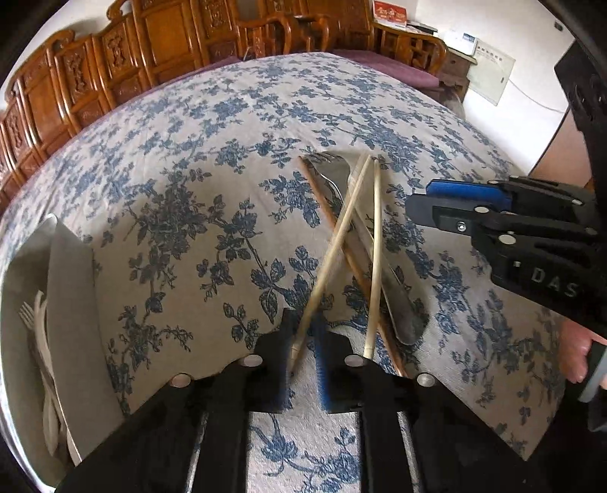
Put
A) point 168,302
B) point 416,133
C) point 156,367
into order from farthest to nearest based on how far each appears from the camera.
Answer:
point 416,133 > point 168,302 > point 156,367

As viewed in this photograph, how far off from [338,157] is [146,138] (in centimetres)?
25.9

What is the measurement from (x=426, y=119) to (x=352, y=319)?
310mm

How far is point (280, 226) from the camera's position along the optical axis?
0.16m

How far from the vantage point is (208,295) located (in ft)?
0.45

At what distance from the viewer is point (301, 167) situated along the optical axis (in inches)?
7.54

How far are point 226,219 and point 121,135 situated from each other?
302mm

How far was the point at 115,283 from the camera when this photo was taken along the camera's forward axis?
136mm

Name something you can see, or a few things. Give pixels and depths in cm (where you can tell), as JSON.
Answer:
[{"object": "steel handle", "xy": [402, 315], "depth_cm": 13.1}, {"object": "darker brown chopstick", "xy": [323, 205], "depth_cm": 17.0}, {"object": "white fork", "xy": [29, 313]}]

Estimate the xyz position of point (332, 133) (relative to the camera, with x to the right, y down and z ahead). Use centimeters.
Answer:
(3.1, -13.1, 22.1)

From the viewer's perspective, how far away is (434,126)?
0.827ft

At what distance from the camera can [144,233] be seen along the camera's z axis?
158mm

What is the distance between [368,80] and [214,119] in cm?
29.1

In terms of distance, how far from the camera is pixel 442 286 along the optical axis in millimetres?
140

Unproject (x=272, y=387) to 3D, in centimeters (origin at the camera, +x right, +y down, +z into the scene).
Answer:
(-1.1, 4.4, 7.0)

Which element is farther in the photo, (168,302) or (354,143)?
(354,143)

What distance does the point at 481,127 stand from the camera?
43.27 inches

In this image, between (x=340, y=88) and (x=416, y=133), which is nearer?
(x=416, y=133)
